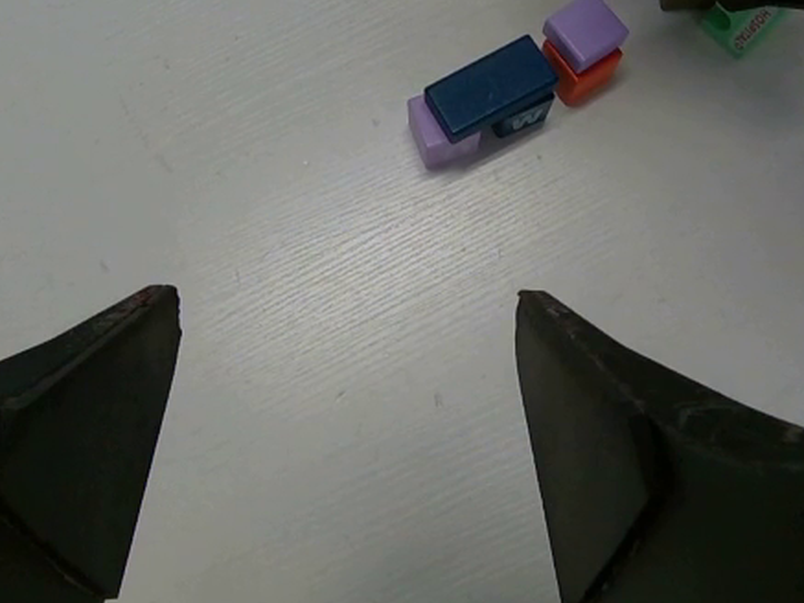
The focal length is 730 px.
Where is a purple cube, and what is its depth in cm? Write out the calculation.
Position in the image: (585, 32)
Opposite edges: (559, 53), (612, 10)
Apparent span = sqrt((612 - 559)^2 + (53 - 10)^2) = 68 px
Actual span ≈ 3.3 cm
Depth = focal length * actual span / apparent span = 730 * 3.3 / 68 = 35.4 cm
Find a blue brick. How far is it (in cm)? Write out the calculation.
Position in the image: (499, 87)
Opposite edges: (437, 119), (546, 61)
Apparent span = sqrt((546 - 437)^2 + (119 - 61)^2) = 123 px
Actual span ≈ 6.1 cm
Depth = focal length * actual span / apparent span = 730 * 6.1 / 123 = 36.2 cm
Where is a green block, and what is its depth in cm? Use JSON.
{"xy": [736, 32], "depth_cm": 37.6}
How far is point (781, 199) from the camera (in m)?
0.372
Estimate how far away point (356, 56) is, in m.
0.409
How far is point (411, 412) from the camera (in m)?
0.360
